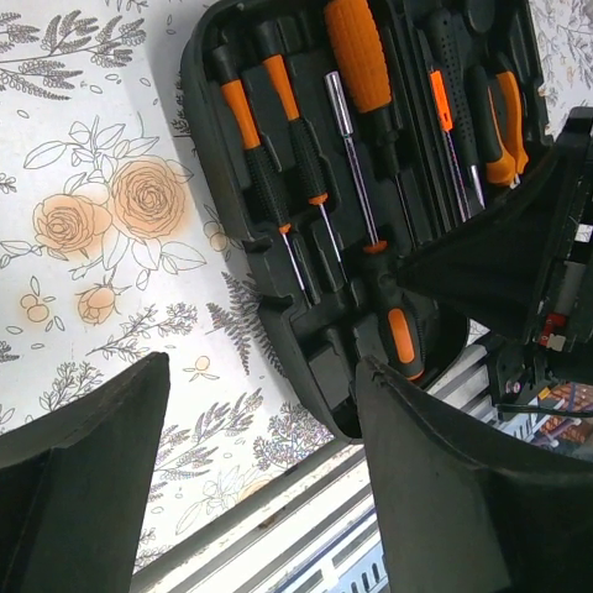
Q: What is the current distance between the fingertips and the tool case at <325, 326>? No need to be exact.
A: approx 143 mm
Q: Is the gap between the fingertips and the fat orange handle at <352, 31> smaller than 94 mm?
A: No
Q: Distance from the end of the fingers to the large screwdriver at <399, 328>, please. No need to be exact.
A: About 170 mm from the large screwdriver at <399, 328>.
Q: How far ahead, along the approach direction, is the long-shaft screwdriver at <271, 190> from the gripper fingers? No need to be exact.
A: 116 mm.
